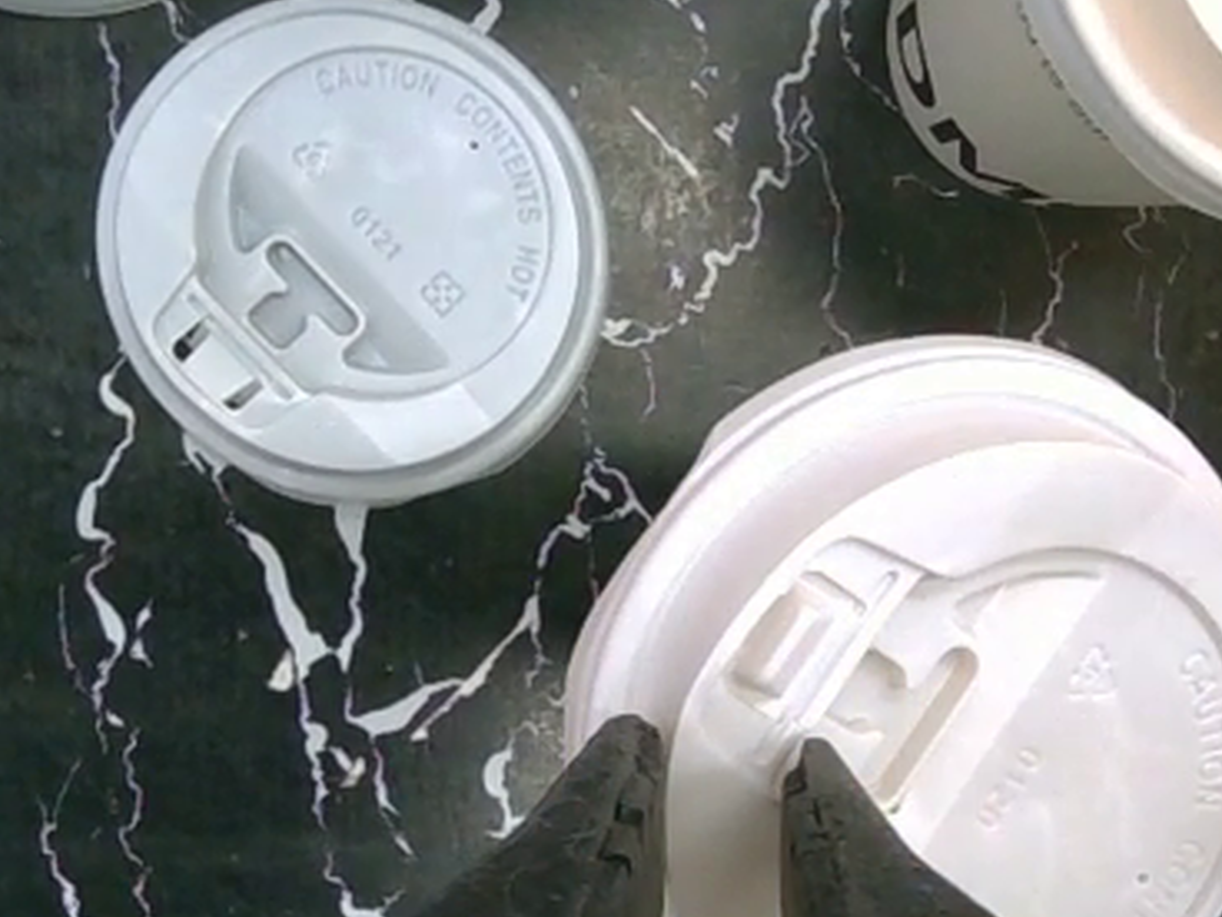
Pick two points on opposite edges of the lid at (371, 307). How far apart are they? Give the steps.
Real size ≈ 8.6 cm
Endpoints: (276, 5), (429, 490)
Size in the image = √((429 − 276)² + (490 − 5)²) = 509 px
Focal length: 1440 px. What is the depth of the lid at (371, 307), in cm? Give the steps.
Distance = focal length × real size / size in the image = 1440 × 8.6 / 509 = 24.3 cm
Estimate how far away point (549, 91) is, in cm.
26.4
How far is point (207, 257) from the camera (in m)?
0.243
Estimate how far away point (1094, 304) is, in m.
0.291
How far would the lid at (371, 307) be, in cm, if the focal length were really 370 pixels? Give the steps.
Distance = focal length × real size / size in the image = 370 × 8.6 / 509 = 6.3 cm
